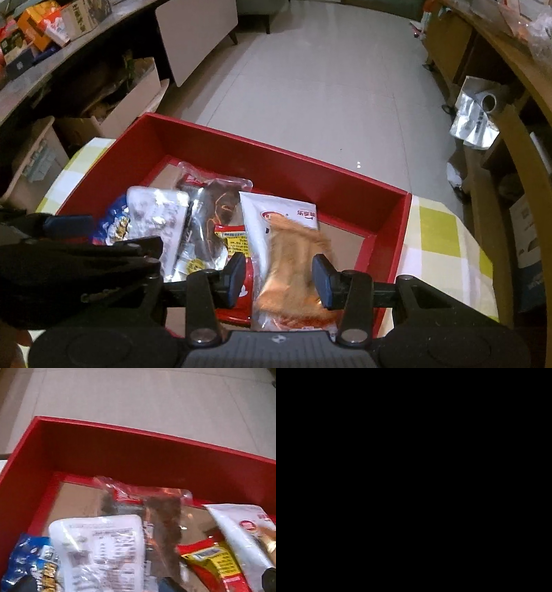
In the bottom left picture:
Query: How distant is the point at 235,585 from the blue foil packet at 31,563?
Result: roughly 14.9 cm
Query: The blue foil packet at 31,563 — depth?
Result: roughly 19.6 cm
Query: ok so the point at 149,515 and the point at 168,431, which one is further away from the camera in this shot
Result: the point at 168,431
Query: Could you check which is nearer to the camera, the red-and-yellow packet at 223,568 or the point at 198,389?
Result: the red-and-yellow packet at 223,568
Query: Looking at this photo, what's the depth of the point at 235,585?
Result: roughly 18.3 cm
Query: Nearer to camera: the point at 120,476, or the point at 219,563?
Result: the point at 219,563
